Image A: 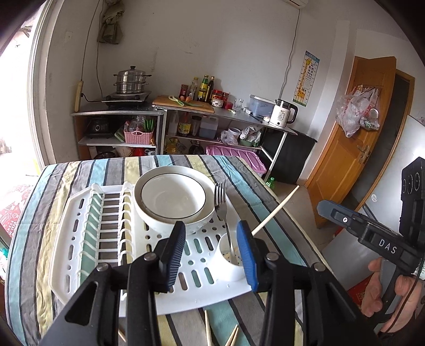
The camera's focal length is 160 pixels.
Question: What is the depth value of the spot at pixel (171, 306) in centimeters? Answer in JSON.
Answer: {"result_cm": 18.5}

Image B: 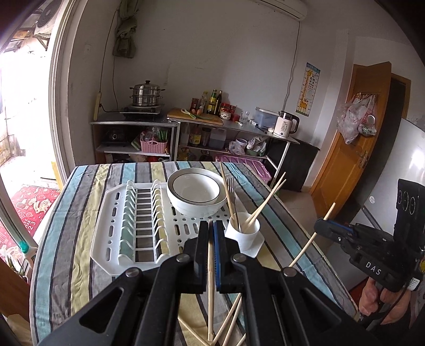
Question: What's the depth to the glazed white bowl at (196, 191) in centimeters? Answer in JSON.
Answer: {"result_cm": 43.1}

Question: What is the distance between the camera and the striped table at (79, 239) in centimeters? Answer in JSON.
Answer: {"result_cm": 27.1}

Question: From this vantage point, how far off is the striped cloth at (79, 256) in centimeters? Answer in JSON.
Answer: {"result_cm": 24.1}

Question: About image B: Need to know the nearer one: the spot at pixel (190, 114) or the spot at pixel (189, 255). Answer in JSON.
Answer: {"result": "spot at pixel (189, 255)"}

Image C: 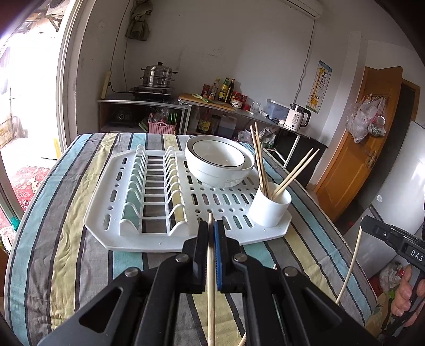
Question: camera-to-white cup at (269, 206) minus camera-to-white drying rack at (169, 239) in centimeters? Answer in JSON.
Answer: {"result_cm": 4.1}

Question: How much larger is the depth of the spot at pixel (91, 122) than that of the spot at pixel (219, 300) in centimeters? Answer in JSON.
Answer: {"result_cm": 77.4}

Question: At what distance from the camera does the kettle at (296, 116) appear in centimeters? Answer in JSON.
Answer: {"result_cm": 119.4}

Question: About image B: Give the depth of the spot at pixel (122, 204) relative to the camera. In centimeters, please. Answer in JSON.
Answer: {"result_cm": 39.1}

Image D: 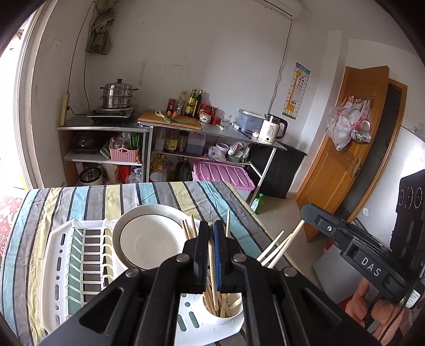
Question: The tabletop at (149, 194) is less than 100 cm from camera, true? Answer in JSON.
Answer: {"result": true}

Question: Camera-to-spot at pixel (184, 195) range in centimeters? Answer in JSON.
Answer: {"result_cm": 48.5}

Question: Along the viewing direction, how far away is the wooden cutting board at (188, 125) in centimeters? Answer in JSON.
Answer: {"result_cm": 104.5}

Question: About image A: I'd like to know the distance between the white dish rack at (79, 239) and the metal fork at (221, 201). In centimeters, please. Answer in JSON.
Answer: {"result_cm": 27.8}

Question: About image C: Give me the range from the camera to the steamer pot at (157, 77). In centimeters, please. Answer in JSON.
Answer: {"result_cm": 104.7}

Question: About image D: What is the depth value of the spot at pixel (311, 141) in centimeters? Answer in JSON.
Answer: {"result_cm": 165.3}

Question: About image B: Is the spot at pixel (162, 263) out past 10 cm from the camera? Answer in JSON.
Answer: {"result": false}

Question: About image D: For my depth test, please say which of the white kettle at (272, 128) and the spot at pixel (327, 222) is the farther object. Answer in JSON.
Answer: {"result": "white kettle at (272, 128)"}

